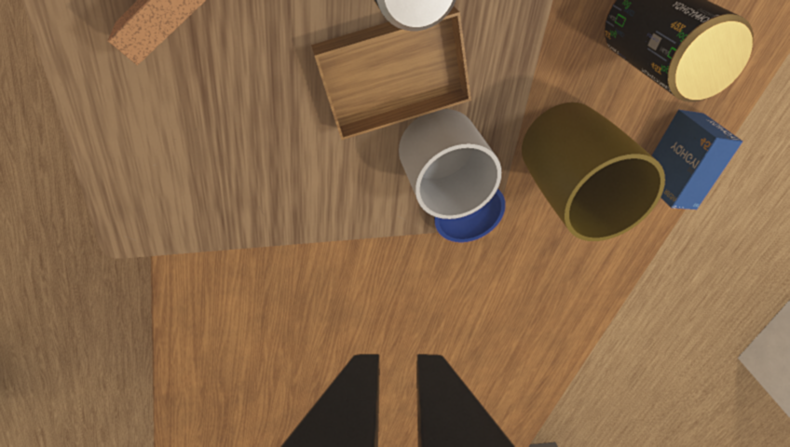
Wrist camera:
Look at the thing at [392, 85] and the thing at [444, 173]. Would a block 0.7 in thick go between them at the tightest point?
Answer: no
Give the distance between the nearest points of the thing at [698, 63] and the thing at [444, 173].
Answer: 5.8 in
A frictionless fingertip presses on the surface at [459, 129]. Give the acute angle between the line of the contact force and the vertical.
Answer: 89 degrees
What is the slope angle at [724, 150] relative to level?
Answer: 0 degrees
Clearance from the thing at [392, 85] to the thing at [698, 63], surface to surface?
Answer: 5.6 in
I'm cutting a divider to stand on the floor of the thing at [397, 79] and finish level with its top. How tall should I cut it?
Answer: 0.9 in
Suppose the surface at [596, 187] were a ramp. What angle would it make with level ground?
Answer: 87 degrees
